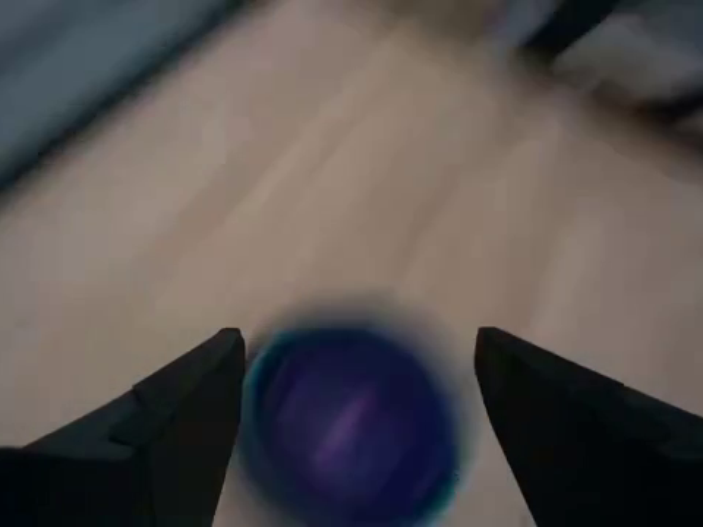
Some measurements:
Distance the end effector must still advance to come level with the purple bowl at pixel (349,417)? about 6.7 inches
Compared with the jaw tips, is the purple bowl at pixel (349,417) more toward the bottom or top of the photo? bottom
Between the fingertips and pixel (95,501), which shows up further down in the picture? pixel (95,501)
